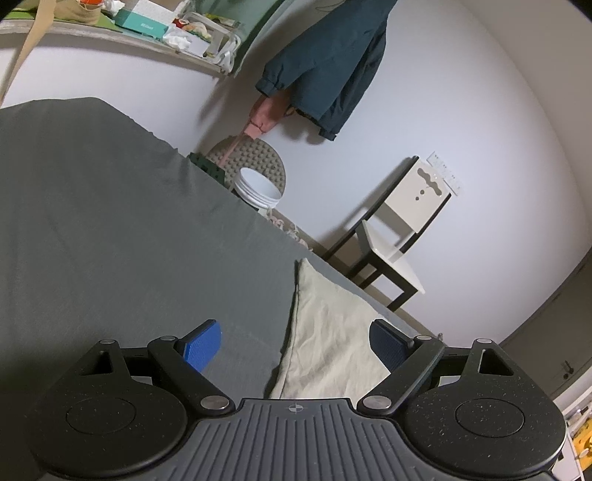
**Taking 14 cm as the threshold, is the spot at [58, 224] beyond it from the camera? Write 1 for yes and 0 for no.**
1

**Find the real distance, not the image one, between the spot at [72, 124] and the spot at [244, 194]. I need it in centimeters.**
90.4 cm

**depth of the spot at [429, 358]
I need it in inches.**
3.2 in

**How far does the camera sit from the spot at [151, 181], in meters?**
0.390 m

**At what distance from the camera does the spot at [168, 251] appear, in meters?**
0.321 m

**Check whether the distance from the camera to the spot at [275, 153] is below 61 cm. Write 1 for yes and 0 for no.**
0

